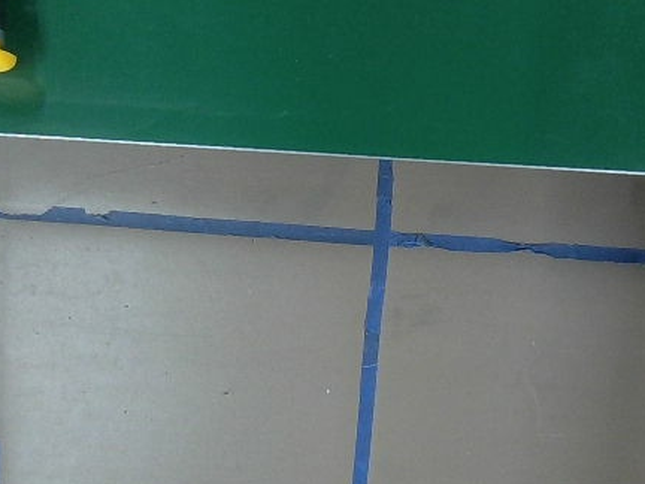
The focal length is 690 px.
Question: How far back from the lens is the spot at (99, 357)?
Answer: Close to 0.452 m.

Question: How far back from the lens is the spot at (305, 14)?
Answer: Close to 0.363 m.

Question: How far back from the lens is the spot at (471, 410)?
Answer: Close to 0.458 m.

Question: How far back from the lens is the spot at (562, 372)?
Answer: Close to 0.456 m.

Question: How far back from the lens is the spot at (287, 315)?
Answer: Close to 0.450 m.

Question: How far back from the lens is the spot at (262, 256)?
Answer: Close to 0.447 m.

